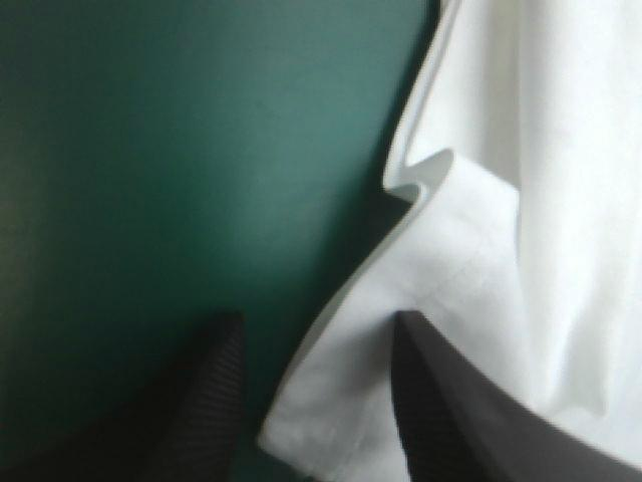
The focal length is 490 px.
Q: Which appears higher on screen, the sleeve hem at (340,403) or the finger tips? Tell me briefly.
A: In the photo, the finger tips appear higher than the sleeve hem at (340,403).
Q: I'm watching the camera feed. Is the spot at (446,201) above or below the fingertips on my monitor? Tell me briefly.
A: The spot at (446,201) appears above the fingertips in the camera image.
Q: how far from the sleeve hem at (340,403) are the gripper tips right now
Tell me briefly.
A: From the end effector fingertips to the sleeve hem at (340,403) it is 15 mm.
